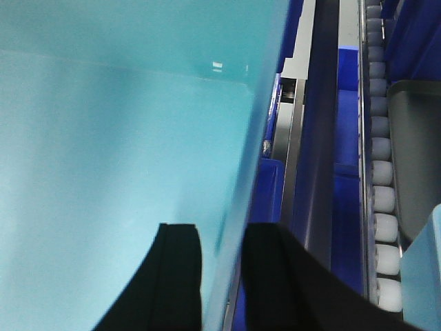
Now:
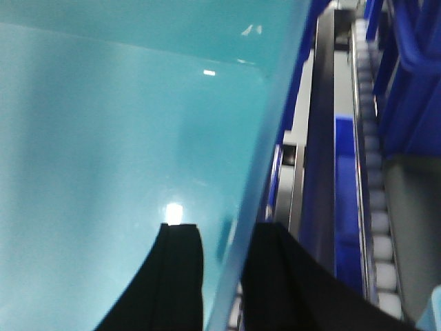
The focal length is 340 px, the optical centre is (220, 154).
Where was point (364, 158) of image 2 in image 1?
[368, 84]
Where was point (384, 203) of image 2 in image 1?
[386, 129]
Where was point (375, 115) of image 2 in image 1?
[382, 40]
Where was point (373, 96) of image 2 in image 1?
[381, 20]
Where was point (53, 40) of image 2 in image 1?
out of view
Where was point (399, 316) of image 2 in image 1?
[395, 236]
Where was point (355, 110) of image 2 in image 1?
[361, 36]
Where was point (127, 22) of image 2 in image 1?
out of view
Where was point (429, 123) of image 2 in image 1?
[440, 43]
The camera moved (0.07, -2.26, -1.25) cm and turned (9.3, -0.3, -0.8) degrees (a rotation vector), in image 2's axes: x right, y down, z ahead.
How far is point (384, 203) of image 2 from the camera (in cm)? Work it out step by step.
Same point in image 1: (386, 129)
Lens distortion: small
With the camera's turn undone = (386, 129) rotated by (-9.3, 0.3, 0.8) degrees = (388, 187)
Parallax in y = 187 - 203 = -16 px
Pixels from centre = 187 - 154 = 33 px
Depth = (focal length * move down - pixels from centre * move ahead) / parallax = (340 * (-2.26) - 33 * (-1.25)) / (-16) = (-768.4 - (-41.25)) / (-16) = -727.15 / (-16) = 45.4 cm
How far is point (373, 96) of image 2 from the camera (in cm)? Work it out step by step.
Same point in image 1: (381, 20)
Lens distortion: small
With the camera's turn undone = (381, 20) rotated by (-9.3, 0.3, 0.8) degrees = (377, 82)
Parallax in y = 82 - 96 = -14 px
Pixels from centre = 82 - 154 = -72 px
Depth = (focal length * move down - pixels from centre * move ahead) / parallax = (340 * (-2.26) - (-72) * (-1.25)) / (-14) = (-768.4 - 90) / (-14) = -858.4 / (-14) = 61.3 cm
